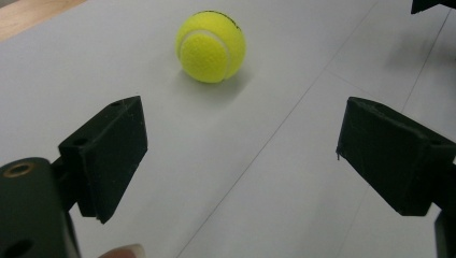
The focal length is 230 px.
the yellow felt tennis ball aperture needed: 6.2 cm.
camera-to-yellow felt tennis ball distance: 19.7 cm.
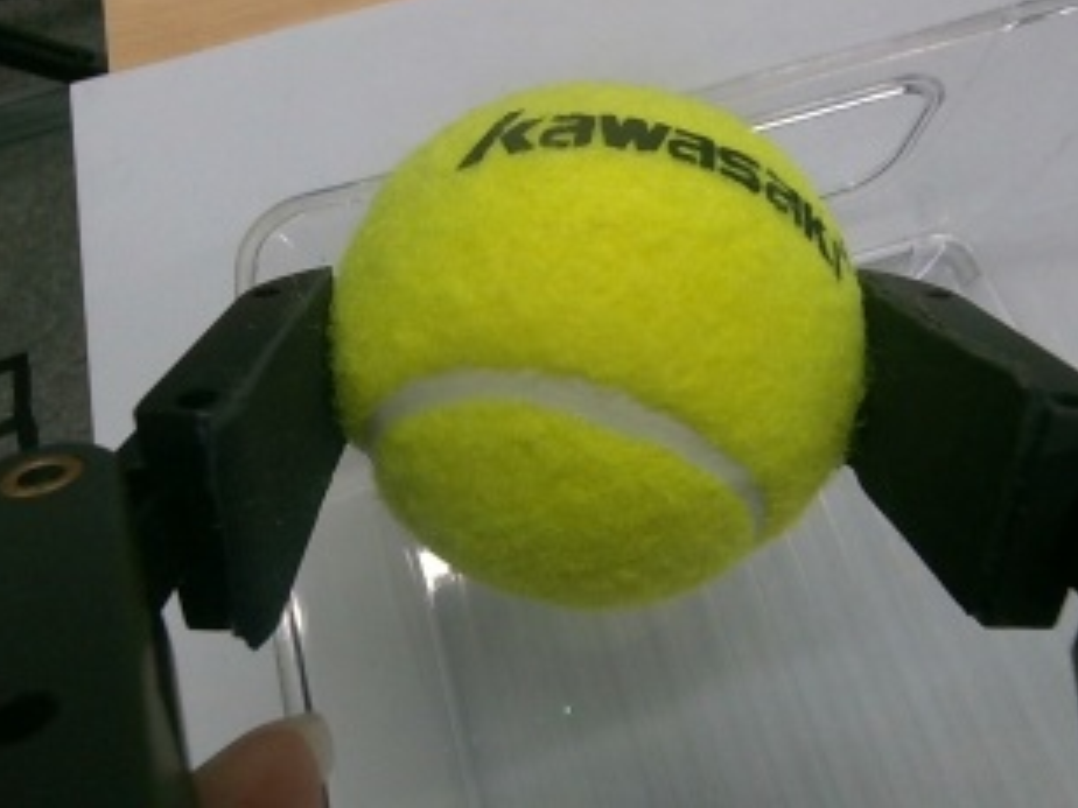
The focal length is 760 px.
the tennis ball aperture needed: 6.6 cm.
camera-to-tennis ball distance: 8.1 cm.
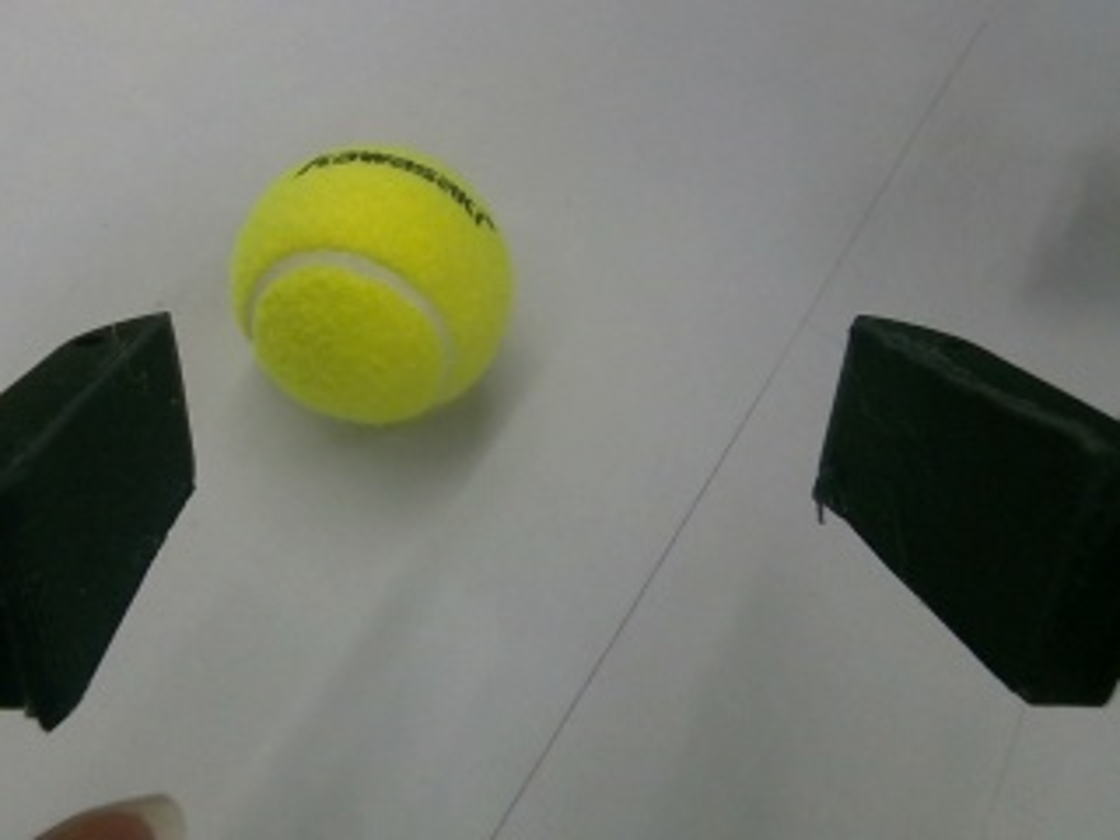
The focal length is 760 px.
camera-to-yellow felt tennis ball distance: 15.4 cm.
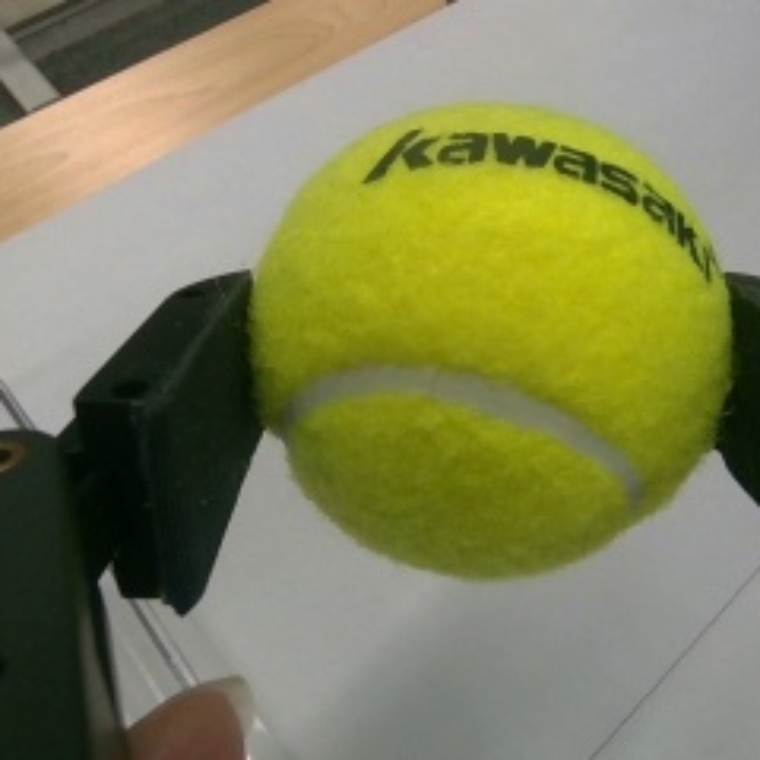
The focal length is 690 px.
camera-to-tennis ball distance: 8.1 cm.
